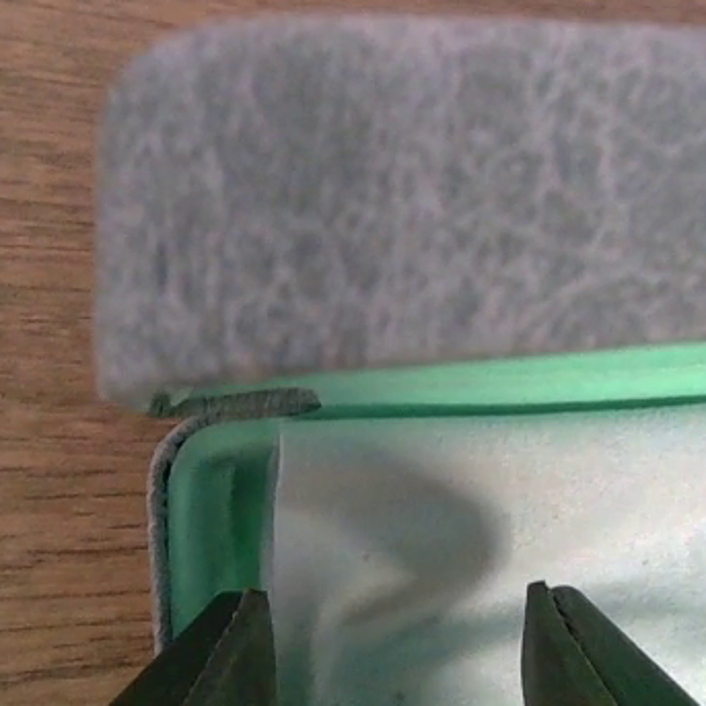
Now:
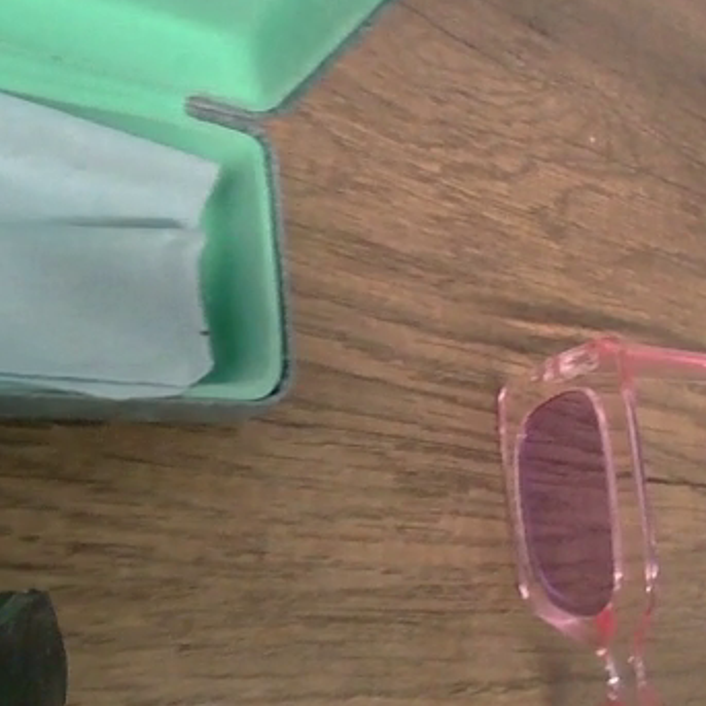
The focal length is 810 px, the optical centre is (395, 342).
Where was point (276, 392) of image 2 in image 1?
out of view
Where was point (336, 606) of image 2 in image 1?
out of view
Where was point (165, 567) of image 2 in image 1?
out of view
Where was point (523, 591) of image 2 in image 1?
out of view
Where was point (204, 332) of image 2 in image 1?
out of view
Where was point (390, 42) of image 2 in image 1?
out of view
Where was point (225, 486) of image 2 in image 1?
out of view
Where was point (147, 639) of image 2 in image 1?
out of view
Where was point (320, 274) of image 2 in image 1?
out of view
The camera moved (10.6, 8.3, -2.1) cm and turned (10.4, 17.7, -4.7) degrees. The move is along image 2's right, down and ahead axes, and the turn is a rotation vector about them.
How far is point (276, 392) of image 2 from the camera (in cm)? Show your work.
In image 1: out of view, so can't triangulate
Depth: about 16.2 cm
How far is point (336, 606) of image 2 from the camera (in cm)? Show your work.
In image 1: out of view, so can't triangulate
Depth: about 17.3 cm
